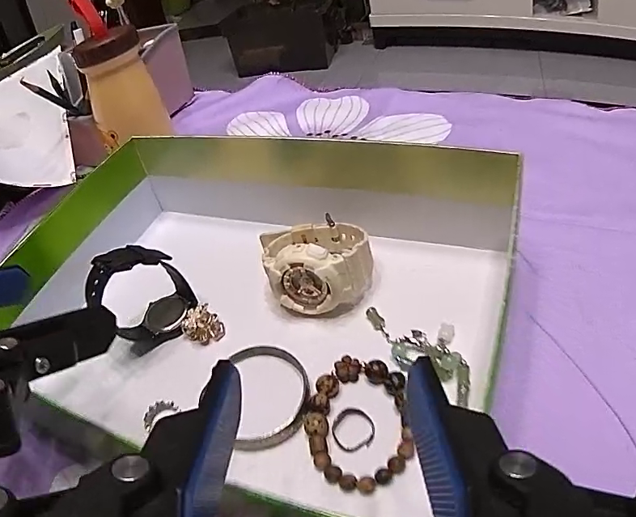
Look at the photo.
The surface at (277, 447) or the surface at (464, 13): which one is nearer the camera?
the surface at (277, 447)
the depth at the surface at (322, 425) (cm)?
around 22.7 cm
Which sits in front relative to the camera, the surface at (499, 20) or the surface at (23, 510)?
the surface at (23, 510)
